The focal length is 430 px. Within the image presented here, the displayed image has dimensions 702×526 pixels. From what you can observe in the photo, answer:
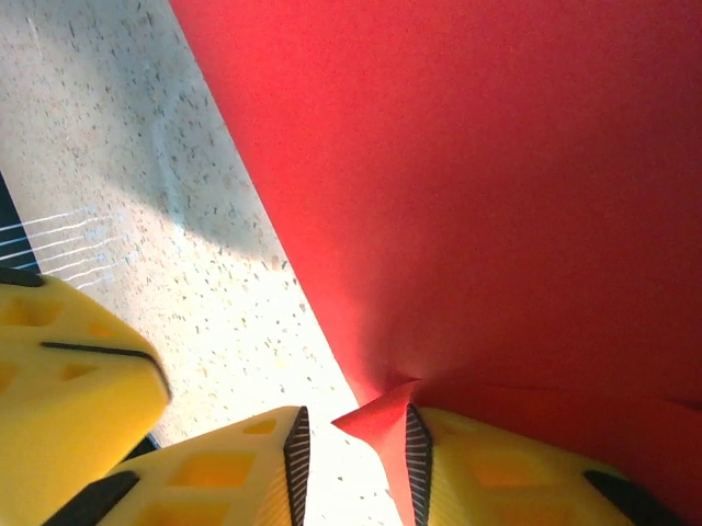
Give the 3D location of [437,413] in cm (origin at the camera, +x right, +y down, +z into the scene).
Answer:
(1.6, 2.8, 8.3)

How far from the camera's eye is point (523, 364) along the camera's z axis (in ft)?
0.224

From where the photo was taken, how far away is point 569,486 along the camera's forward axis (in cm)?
5.8

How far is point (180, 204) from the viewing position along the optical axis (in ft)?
0.476

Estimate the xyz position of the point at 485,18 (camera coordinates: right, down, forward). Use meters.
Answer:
(0.017, -0.032, 0.054)

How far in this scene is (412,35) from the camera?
6.2cm

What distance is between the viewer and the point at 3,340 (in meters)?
0.083

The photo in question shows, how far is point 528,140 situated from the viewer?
2.21 inches

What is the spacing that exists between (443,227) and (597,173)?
24mm

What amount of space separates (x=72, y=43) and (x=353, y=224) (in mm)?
157

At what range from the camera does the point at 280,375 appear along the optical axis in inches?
5.33

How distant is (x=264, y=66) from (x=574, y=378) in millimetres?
81

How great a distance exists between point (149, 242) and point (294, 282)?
104mm

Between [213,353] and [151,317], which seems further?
[151,317]

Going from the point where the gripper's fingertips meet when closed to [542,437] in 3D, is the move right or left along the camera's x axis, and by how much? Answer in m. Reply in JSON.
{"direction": "right", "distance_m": 0.030}

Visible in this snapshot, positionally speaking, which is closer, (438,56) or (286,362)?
(438,56)

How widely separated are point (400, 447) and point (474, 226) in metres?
0.059

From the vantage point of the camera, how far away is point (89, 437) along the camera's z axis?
82 mm

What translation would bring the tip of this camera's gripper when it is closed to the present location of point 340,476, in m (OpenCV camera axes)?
(-0.005, 0.029, 0.038)

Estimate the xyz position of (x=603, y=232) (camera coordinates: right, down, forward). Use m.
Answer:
(0.031, -0.004, 0.053)

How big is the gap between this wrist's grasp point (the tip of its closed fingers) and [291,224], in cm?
4.8

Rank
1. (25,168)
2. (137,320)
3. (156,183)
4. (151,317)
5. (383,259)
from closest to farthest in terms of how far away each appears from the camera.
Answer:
(383,259) → (156,183) → (151,317) → (137,320) → (25,168)

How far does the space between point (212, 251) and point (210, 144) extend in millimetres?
38

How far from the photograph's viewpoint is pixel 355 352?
101 millimetres

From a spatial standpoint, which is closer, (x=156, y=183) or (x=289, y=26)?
(x=289, y=26)

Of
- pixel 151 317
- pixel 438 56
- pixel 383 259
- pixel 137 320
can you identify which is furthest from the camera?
pixel 137 320

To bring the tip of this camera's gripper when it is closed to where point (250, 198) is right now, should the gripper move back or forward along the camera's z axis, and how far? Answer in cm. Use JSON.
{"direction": "forward", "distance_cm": 1.9}
